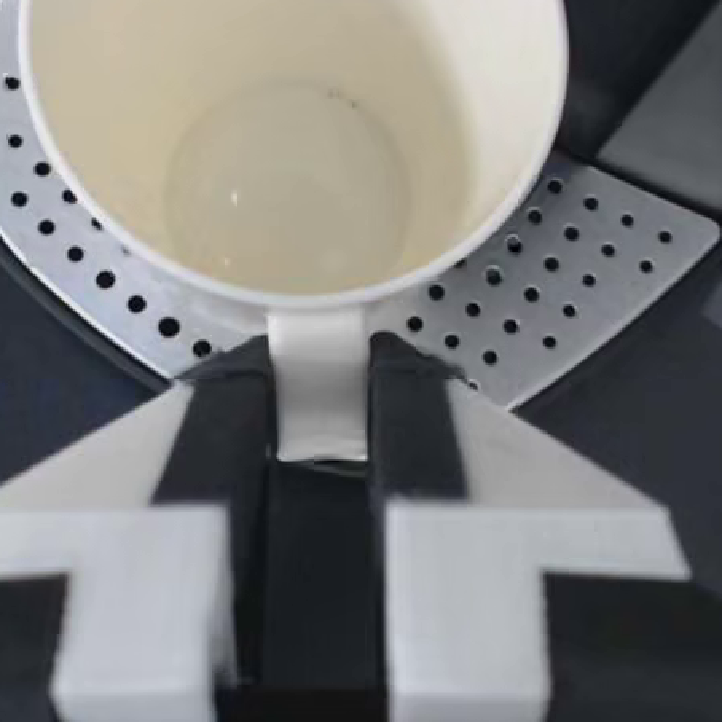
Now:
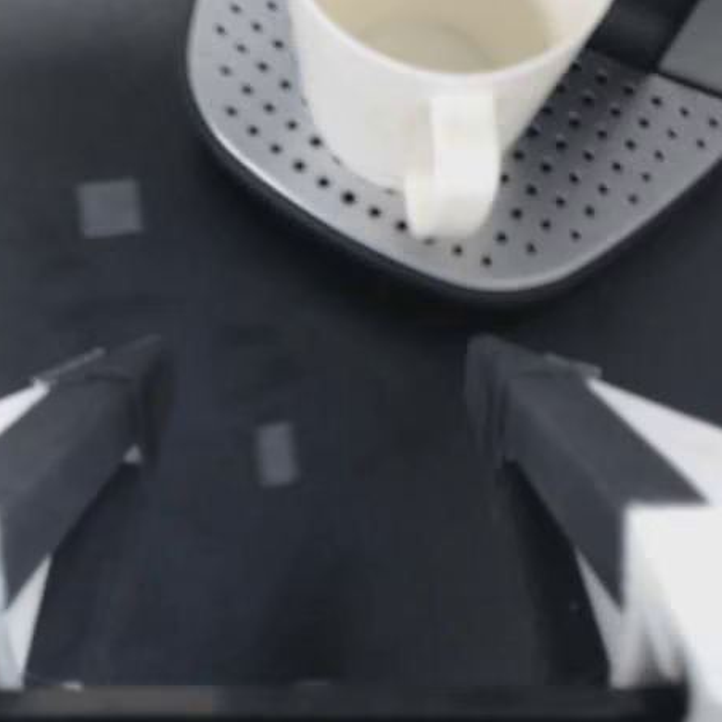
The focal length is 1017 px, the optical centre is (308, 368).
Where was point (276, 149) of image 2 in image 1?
[75, 253]
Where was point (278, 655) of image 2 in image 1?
out of view
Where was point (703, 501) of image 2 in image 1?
on the gripper
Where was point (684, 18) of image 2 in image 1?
[628, 110]
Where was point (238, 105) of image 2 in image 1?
[25, 192]
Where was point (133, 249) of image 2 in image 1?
out of view
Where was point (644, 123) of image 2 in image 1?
[572, 235]
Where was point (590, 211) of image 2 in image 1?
[491, 354]
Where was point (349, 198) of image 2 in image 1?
[172, 323]
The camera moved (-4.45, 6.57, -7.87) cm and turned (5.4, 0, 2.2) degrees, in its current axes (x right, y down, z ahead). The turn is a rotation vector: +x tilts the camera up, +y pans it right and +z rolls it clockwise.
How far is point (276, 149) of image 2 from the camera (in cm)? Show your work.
In image 1: (75, 253)
Lens distortion: small
With the camera's turn undone = (75, 253) rotated by (-5.4, 0, -2.2) degrees = (74, 358)
Parallax in y = 358 - 149 = 209 px
Pixels from centre = 358 - 368 = -10 px
Depth = (focal length · move down - pixels from centre · move ahead) / parallax = (1017 · 6.57 - (-10) · (-7.87)) / 209 = (6681.69 - 78.7) / 209 = 6602.99 / 209 = 31.6 cm
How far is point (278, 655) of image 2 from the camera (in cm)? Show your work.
In image 1: out of view, so can't triangulate
Estimated depth ≈ 31.1 cm
